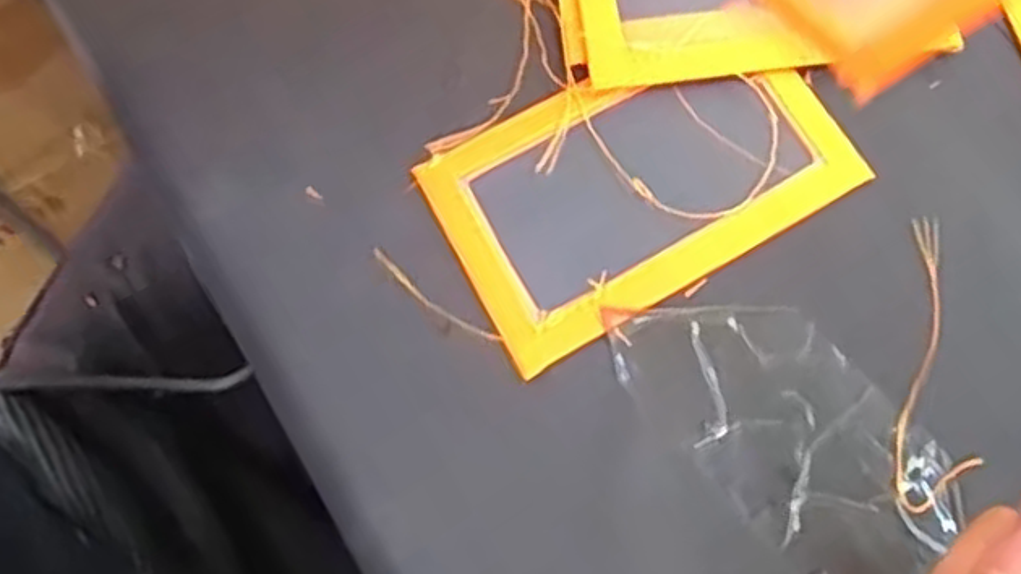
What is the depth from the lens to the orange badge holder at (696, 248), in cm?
25.8
